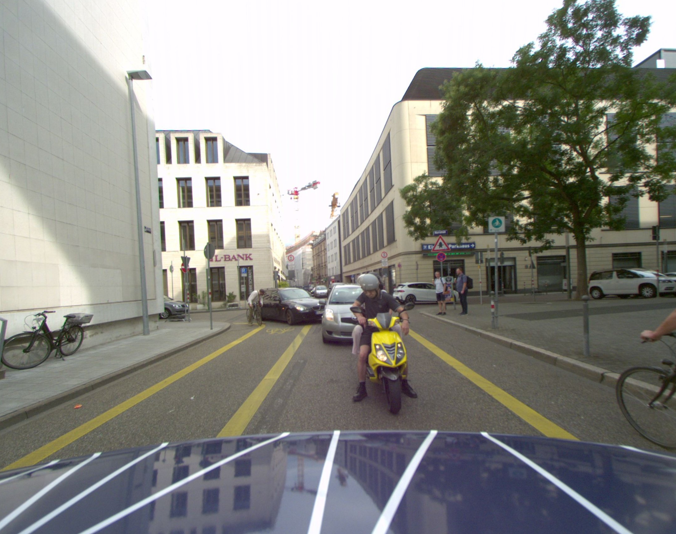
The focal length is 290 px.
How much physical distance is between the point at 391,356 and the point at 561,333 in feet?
20.7

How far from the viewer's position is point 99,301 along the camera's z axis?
7.81 metres

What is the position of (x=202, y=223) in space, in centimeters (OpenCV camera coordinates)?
(-1154, -363, 2475)

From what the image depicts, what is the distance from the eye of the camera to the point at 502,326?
28.1ft

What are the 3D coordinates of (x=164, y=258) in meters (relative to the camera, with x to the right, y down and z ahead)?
(-14.59, -0.63, 24.28)

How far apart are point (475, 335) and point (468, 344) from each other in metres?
0.91

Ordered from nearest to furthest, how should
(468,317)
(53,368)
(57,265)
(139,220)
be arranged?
(53,368) → (57,265) → (139,220) → (468,317)

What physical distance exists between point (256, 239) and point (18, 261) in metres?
19.3

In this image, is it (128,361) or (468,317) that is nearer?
(128,361)

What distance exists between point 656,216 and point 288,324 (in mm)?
45534

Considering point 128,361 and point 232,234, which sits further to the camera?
point 232,234

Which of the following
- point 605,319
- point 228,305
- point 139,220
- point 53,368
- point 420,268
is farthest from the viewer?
point 420,268

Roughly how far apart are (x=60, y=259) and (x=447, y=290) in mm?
12164

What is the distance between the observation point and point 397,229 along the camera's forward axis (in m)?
27.6

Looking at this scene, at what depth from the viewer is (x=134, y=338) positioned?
9.33 metres

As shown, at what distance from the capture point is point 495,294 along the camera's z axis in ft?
80.8

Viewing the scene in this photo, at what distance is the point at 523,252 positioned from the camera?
26.7 metres

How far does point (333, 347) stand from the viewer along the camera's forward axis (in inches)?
290

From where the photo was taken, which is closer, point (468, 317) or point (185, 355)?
point (185, 355)

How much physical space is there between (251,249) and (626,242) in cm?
3512

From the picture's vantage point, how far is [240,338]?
949cm

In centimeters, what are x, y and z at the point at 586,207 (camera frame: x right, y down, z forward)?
(1138, -268, 1333)

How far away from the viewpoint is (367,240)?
42869mm
